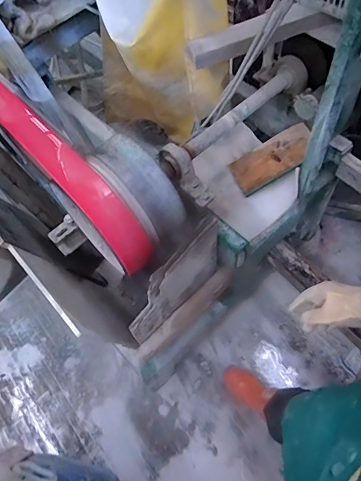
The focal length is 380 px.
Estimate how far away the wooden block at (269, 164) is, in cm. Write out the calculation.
Opposite edges: (234, 179), (310, 132)
Actual size ~ 25.9 cm
Size in pixels = sqrt((310 - 234)**2 + (179 - 132)**2) = 89 px
Depth = focal length * actual size / size in pixels = 380 * 25.9 / 89 = 110.6 cm
